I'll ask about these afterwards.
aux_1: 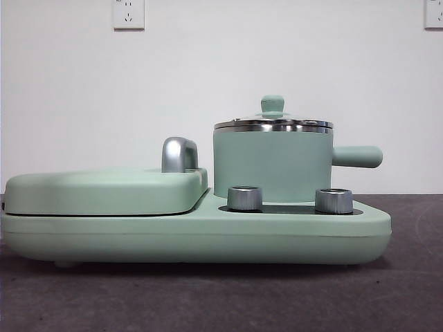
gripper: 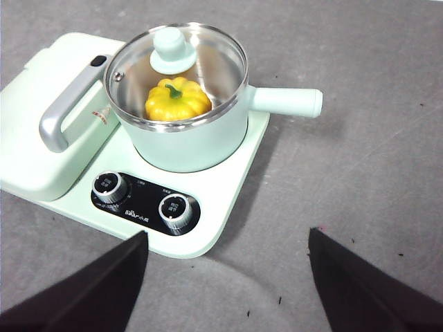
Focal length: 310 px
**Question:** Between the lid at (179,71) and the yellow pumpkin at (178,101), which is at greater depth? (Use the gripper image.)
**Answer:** The yellow pumpkin.

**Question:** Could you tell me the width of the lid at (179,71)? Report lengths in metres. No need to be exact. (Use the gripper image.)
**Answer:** 0.10 m.

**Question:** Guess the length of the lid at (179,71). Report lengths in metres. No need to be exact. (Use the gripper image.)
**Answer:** 0.15 m.

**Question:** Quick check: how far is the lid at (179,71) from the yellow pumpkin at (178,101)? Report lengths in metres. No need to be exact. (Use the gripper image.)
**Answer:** 0.06 m.

